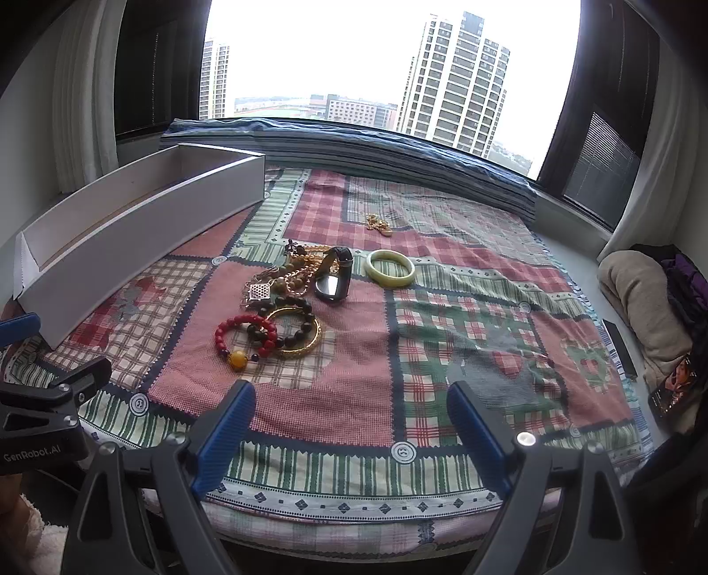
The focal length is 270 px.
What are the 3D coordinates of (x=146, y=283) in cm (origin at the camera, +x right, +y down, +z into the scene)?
(-28.6, -3.1, 30.5)

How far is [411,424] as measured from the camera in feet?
0.779

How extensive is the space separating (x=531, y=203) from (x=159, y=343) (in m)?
0.971

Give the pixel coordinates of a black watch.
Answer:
(334, 283)

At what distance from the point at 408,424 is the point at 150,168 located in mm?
737

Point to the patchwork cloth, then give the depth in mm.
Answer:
[442,335], 318 mm

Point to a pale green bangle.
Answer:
[390,267]

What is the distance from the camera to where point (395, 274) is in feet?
1.301

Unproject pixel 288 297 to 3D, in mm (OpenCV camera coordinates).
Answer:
(-73, -10, 316)

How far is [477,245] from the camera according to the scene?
0.510 m

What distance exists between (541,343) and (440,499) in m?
0.291

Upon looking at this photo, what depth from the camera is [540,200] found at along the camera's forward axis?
68.2 cm

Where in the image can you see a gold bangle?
(305,343)

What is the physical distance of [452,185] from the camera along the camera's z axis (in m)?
0.675

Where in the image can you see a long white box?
[132, 230]

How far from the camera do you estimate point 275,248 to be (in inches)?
15.83

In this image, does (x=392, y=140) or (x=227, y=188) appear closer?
(x=227, y=188)

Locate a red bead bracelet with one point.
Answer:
[246, 337]

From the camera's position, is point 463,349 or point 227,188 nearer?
point 463,349

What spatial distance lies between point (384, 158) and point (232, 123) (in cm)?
46.1

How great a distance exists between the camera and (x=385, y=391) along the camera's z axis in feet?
0.845

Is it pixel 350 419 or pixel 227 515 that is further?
pixel 350 419

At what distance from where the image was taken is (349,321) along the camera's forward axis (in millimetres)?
318
